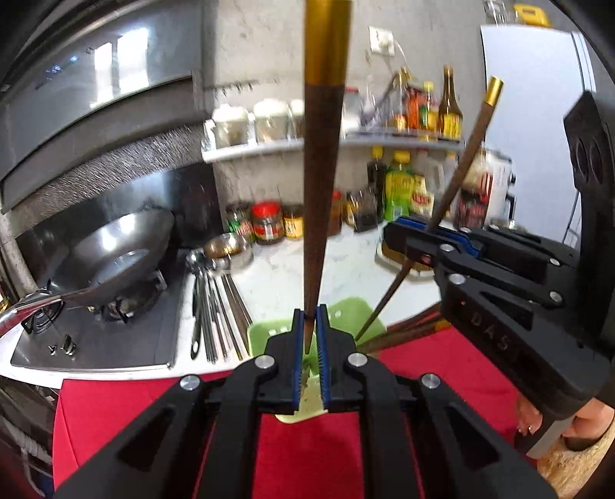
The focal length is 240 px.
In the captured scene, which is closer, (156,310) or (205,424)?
(205,424)

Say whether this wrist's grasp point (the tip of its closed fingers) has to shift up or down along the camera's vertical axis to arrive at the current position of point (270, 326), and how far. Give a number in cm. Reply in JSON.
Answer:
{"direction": "down", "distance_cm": 4.3}

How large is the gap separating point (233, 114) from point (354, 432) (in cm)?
61.6

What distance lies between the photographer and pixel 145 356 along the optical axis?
0.341 m

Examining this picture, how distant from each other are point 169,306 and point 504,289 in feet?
1.800

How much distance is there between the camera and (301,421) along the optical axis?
0.880ft

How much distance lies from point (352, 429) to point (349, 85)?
78.6 centimetres

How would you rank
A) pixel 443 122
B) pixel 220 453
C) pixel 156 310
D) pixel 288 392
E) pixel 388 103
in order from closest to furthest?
pixel 220 453 → pixel 288 392 → pixel 156 310 → pixel 388 103 → pixel 443 122

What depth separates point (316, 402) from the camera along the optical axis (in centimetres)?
25.3

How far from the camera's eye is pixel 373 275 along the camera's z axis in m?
0.537

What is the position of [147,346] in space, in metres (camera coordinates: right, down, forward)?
(-0.308, 0.170, 0.359)

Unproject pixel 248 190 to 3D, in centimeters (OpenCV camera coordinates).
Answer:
(-16.6, -19.2, 64.1)

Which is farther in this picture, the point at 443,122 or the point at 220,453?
the point at 443,122

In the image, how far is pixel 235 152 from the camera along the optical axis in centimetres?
45.6

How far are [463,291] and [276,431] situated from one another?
0.302m

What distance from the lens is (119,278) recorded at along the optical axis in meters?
0.317

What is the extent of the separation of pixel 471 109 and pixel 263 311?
107.9 cm

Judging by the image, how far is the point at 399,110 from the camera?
540 mm

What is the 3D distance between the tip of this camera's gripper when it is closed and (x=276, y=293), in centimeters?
38.3

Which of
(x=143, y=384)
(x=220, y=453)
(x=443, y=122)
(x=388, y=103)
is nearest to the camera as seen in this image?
(x=220, y=453)

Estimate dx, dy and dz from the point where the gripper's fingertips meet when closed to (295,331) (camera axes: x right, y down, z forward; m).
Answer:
(-0.005, -0.003, -0.031)

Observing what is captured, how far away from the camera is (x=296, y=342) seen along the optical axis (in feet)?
0.305

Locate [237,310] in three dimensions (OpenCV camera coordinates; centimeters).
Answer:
(-14.0, 10.5, 45.9)

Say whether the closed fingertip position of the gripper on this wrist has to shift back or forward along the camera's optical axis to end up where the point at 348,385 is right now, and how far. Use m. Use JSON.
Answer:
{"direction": "back", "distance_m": 0.060}

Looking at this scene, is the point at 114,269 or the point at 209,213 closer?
the point at 114,269

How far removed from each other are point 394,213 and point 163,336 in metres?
0.738

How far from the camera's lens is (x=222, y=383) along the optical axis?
71 mm
